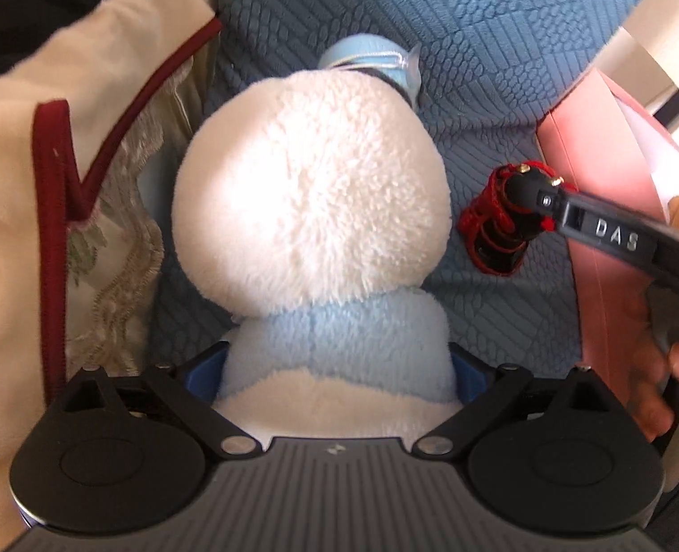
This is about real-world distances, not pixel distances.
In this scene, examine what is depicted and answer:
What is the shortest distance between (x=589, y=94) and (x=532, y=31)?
4.63 inches

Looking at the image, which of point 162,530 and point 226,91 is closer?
point 162,530

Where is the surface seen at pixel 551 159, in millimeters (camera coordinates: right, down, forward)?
(253, -139, 327)

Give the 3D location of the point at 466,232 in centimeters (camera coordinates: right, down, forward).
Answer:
(11.1, -3.8, 27.9)

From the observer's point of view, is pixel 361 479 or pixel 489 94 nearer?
pixel 361 479

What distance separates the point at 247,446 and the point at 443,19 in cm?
28.5

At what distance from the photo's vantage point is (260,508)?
0.044 metres

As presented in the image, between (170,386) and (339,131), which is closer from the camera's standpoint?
(170,386)

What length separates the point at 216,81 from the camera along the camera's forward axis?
232 mm

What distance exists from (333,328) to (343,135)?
6.8 centimetres

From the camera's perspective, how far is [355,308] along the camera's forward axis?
0.368 feet

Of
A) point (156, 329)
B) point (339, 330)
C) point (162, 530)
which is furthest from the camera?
point (156, 329)

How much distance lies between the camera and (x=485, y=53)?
0.222 m

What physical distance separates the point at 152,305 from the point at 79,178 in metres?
0.102

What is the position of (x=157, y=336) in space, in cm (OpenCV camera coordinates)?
(-12.6, 4.2, 20.7)

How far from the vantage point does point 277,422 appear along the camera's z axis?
86 millimetres

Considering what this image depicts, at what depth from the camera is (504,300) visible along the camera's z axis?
0.936 ft

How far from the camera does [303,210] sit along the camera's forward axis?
113 millimetres

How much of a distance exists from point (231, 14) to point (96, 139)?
0.490 feet

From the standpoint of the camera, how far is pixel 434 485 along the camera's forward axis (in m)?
0.050

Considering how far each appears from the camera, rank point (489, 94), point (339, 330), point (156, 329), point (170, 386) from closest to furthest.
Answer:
1. point (170, 386)
2. point (339, 330)
3. point (156, 329)
4. point (489, 94)

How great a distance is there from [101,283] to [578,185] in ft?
1.396

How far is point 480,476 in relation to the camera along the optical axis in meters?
0.050
